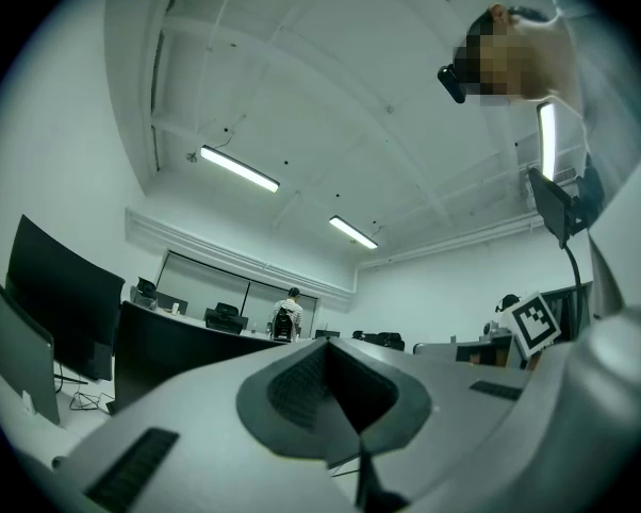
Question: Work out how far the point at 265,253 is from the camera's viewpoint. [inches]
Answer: Maybe 128.6 inches.

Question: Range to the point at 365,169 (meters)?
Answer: About 2.296 meters from the camera.

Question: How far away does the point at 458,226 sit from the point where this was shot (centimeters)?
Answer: Looks like 270.1 centimeters.

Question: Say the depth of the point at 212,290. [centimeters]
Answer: 284.8 centimeters or so.

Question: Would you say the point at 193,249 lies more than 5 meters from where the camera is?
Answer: No.

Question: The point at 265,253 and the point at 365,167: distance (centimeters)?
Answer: Approximately 248.9 centimeters.

